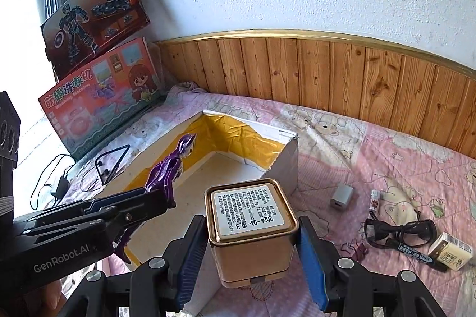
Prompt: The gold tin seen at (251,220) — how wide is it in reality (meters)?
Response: I'd estimate 0.046 m.

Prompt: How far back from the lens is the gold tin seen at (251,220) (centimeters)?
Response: It's roughly 11.2 cm from the lens.

